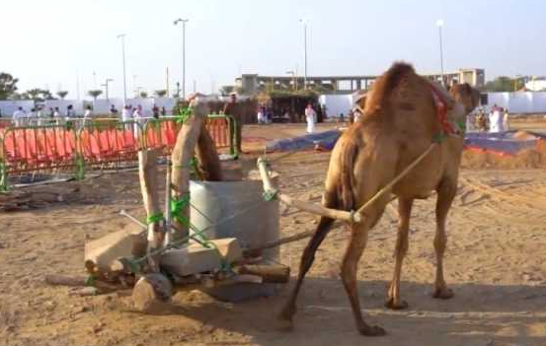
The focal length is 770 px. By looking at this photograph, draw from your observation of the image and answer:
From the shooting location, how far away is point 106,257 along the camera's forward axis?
6.11 m

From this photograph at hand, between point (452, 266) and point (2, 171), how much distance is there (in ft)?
31.8

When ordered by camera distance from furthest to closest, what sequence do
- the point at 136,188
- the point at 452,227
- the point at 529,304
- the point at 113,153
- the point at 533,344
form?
the point at 113,153 → the point at 136,188 → the point at 452,227 → the point at 529,304 → the point at 533,344

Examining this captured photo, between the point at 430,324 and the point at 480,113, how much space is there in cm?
2960

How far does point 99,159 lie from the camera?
18.7 meters

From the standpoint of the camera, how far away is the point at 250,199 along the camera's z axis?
7118mm

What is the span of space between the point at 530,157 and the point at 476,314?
13.0 meters

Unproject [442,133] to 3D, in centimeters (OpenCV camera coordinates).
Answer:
(149, -35, 680)

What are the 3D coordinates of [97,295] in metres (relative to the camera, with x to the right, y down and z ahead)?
(-1.54, 1.08, 6.76)

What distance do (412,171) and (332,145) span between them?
18059 millimetres

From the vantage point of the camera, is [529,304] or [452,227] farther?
[452,227]

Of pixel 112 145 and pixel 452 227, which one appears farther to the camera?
pixel 112 145

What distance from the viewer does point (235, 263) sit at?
6488 millimetres

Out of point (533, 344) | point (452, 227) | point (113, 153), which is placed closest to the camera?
point (533, 344)

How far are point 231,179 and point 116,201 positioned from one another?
21.6ft

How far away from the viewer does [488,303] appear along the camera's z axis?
7.10 m

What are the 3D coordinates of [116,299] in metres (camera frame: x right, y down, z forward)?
(-1.46, 1.18, 7.17)

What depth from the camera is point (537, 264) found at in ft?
27.7

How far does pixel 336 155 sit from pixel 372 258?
291 cm

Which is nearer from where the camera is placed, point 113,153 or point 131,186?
point 131,186

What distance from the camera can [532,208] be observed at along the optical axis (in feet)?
39.5

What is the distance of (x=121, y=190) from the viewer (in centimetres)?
1535

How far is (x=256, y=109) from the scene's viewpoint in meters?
54.5
